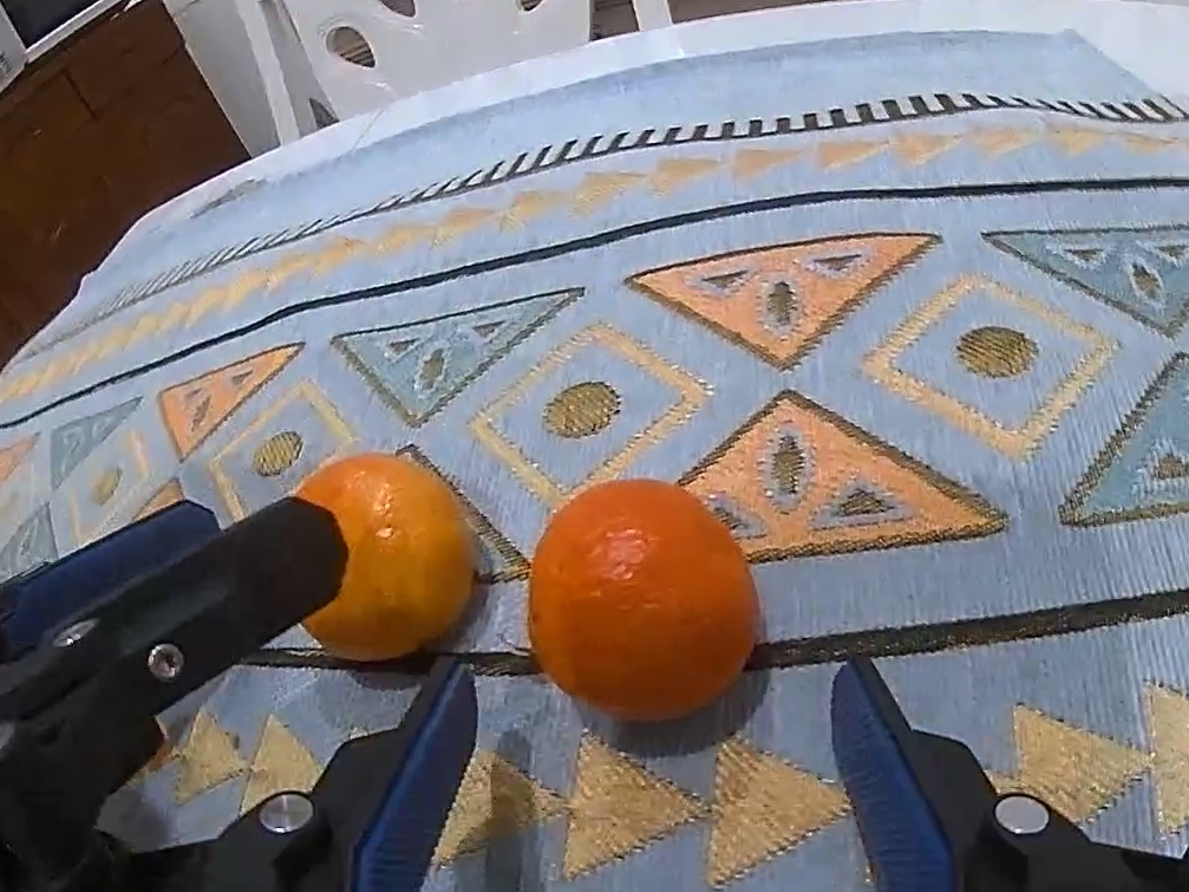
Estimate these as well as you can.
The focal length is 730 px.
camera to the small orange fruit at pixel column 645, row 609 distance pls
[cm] 10.9 cm
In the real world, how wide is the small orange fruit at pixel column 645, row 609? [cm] 3.7 cm
